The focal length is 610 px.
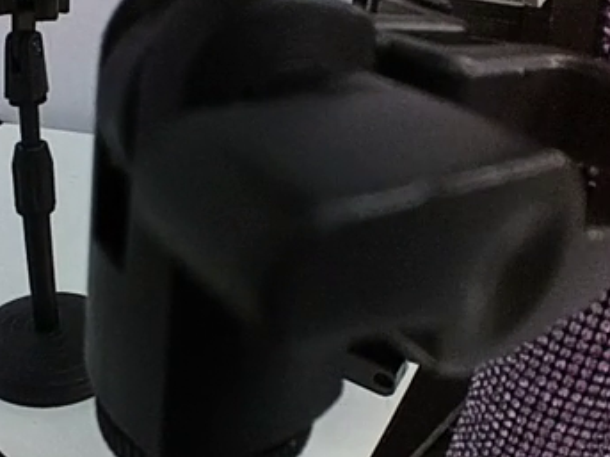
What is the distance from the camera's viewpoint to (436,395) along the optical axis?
0.16m

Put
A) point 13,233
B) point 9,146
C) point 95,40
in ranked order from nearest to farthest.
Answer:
point 13,233 < point 9,146 < point 95,40

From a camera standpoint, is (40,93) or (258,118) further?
(40,93)

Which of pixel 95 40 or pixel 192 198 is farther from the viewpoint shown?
pixel 95 40

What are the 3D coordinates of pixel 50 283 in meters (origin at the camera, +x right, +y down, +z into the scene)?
(-0.159, 0.034, 0.355)

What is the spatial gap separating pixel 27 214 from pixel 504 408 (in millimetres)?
296

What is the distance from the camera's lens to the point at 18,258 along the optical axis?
1.564ft

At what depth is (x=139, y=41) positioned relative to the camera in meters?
0.04

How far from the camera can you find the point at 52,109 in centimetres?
80.2

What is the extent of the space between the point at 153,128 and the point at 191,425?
0.088 ft

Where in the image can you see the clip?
(354,226)

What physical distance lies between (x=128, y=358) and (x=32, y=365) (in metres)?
0.34

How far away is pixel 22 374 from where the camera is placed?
336 millimetres

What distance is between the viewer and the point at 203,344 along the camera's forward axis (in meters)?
0.05

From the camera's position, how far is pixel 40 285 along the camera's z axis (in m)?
0.35

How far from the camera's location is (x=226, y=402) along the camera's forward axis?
5.2 centimetres

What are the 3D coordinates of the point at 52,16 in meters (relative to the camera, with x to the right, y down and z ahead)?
(-0.121, -0.107, 0.269)
